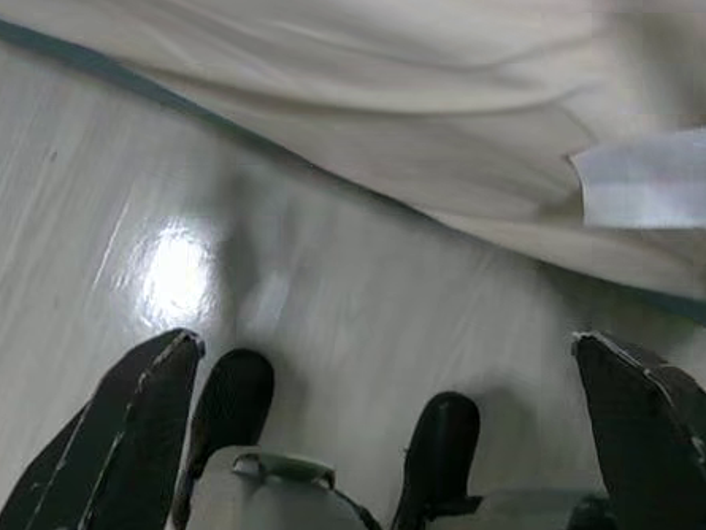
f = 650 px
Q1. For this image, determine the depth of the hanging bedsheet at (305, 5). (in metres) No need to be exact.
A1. 0.25 metres

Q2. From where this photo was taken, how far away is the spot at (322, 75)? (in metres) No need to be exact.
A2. 0.29 metres

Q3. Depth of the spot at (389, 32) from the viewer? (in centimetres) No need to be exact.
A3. 25 centimetres

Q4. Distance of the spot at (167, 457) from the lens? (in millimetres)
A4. 97 millimetres

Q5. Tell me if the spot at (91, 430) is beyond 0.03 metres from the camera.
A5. yes

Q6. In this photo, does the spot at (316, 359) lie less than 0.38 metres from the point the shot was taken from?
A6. no

